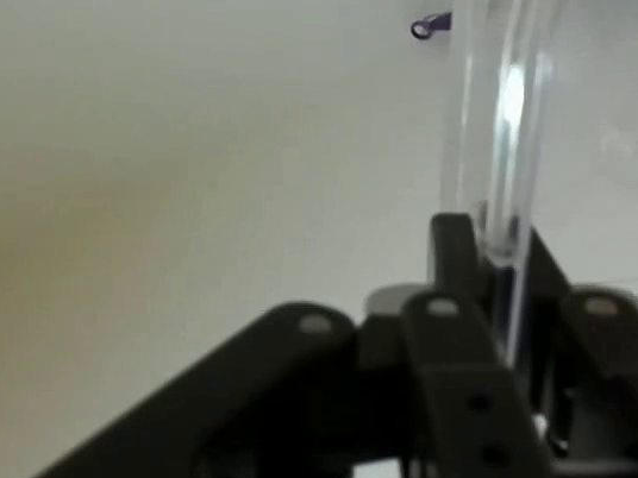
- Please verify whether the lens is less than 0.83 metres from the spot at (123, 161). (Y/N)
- N
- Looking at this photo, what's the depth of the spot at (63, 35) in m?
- 1.40 metres
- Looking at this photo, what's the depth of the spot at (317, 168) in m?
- 1.45 metres
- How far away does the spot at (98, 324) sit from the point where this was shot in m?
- 1.56 metres
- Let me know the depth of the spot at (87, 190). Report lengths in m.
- 1.66 metres
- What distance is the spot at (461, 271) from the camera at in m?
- 0.14 metres
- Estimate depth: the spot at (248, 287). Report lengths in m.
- 1.40 metres
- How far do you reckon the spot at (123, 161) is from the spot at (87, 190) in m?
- 0.10 metres
